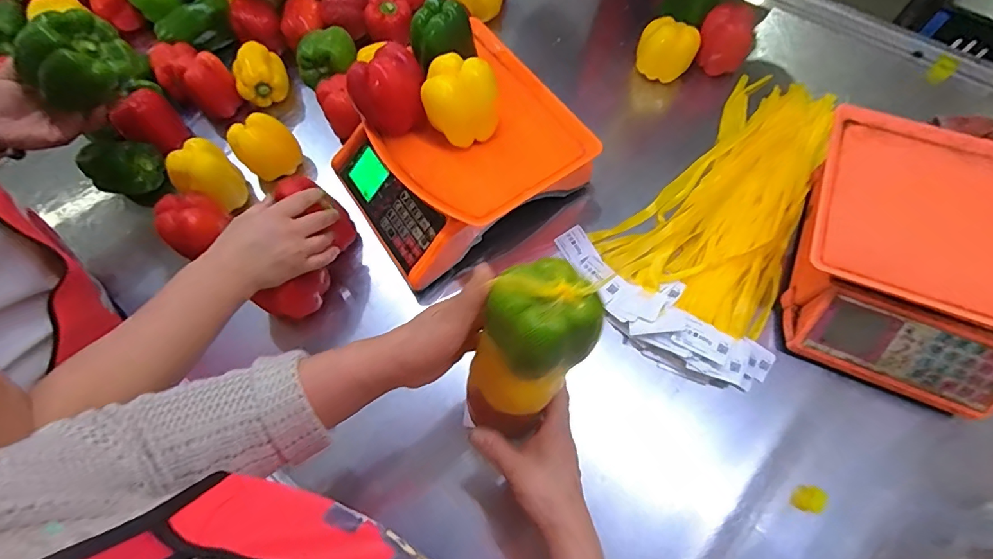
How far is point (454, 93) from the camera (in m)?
0.506
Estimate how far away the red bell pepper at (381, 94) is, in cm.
55.5
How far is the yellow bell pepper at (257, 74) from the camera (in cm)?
74.7
